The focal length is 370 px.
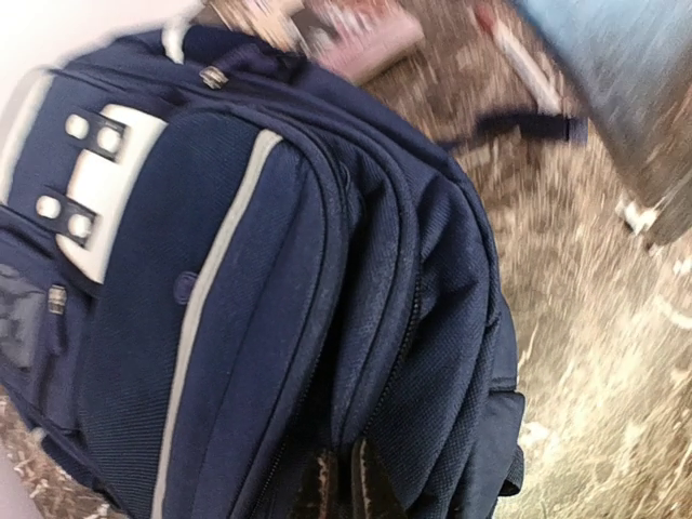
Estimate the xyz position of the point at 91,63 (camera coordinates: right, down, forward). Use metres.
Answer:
(-0.191, -0.154, 0.217)

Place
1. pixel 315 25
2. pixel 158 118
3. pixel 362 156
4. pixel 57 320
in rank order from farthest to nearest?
pixel 315 25, pixel 57 320, pixel 158 118, pixel 362 156

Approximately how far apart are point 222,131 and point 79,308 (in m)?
0.160

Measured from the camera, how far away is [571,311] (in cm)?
20.6

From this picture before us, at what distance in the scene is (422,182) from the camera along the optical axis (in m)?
0.132

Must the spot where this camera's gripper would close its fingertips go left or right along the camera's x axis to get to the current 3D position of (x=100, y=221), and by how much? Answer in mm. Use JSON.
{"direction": "left", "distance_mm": 142}

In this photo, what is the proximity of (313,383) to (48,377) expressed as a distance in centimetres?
23.3

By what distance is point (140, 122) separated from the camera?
0.185 meters

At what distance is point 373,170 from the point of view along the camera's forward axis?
0.125m

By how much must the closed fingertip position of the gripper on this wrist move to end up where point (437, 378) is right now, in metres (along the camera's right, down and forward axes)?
(0.029, -0.017, 0.018)

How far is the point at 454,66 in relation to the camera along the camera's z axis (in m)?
0.253

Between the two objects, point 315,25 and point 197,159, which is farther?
point 315,25

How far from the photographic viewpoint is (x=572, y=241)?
21.3cm

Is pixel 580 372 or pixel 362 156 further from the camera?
pixel 580 372

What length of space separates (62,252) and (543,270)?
12.65 inches

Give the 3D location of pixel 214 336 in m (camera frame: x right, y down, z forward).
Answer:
(-0.045, 0.028, 0.130)

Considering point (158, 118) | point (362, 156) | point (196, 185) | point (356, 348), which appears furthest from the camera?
point (158, 118)

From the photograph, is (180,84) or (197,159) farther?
(180,84)

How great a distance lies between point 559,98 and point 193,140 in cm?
25.5

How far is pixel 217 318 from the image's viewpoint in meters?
0.131

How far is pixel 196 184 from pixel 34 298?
180mm

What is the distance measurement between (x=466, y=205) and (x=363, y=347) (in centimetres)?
6.4

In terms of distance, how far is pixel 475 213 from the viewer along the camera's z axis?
129mm

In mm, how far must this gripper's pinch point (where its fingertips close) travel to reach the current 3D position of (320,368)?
29

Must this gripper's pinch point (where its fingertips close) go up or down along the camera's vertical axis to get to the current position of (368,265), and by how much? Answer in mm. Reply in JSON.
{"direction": "up", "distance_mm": 53}

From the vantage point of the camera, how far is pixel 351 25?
0.265 m

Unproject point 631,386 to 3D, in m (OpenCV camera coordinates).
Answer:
(0.199, 0.085, 0.185)
